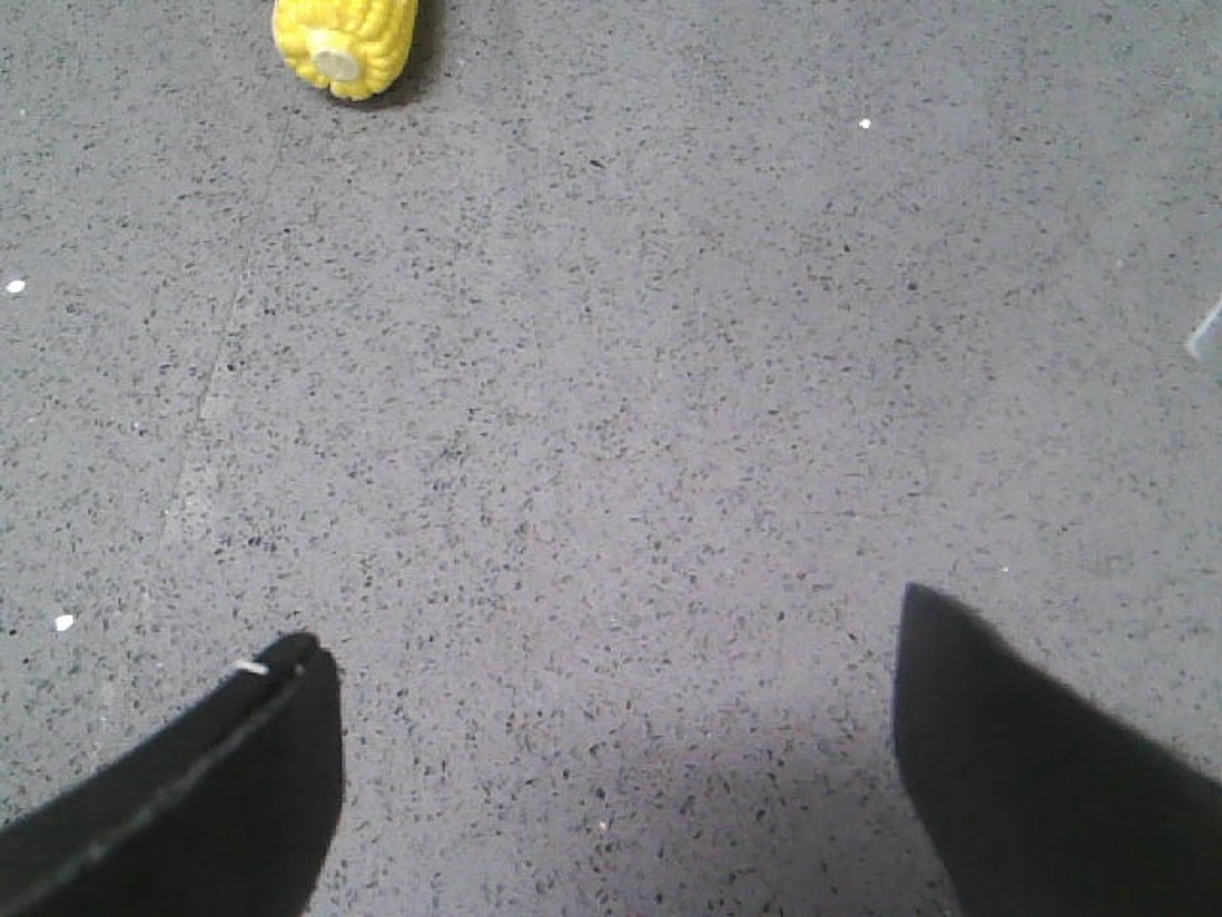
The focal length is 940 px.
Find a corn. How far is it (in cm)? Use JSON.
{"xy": [346, 46], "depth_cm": 35.1}
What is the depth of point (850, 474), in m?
0.294
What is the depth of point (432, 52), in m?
0.397
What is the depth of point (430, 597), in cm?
27.5
